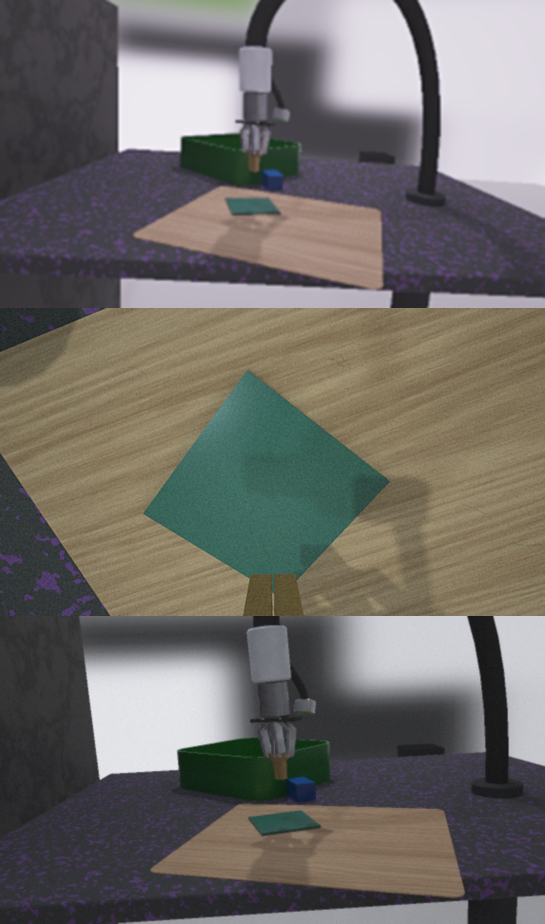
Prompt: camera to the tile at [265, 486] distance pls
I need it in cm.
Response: 18.2 cm.

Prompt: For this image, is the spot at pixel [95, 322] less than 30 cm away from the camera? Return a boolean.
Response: True

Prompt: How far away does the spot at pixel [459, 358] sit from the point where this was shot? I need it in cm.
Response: 16.8 cm.

